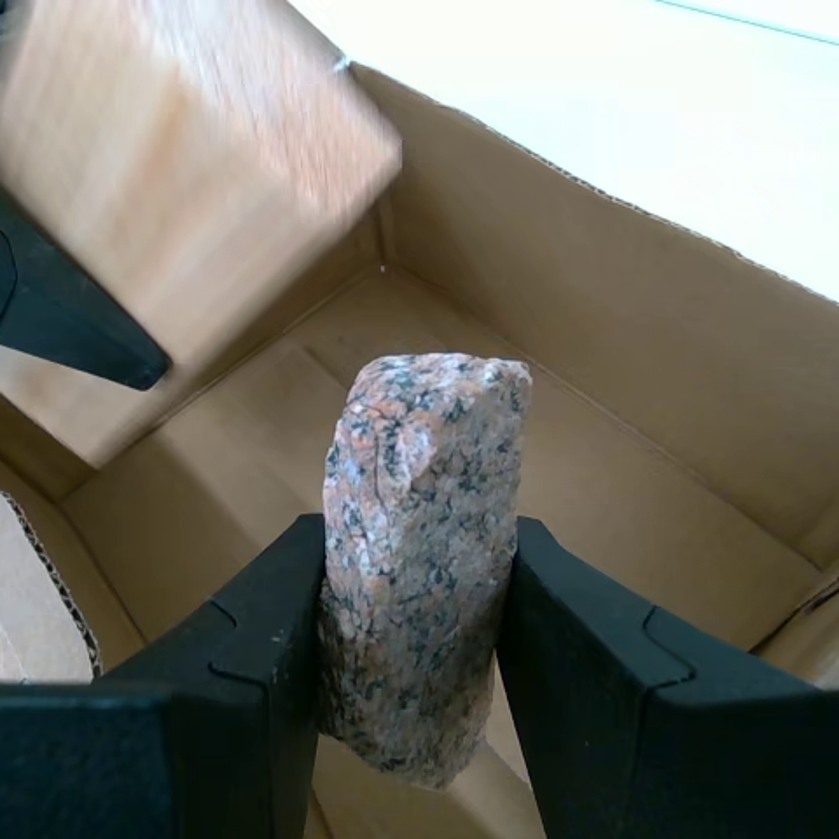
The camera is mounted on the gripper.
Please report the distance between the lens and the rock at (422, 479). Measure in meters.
0.077 meters.
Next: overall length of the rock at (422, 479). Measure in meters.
0.055 meters.
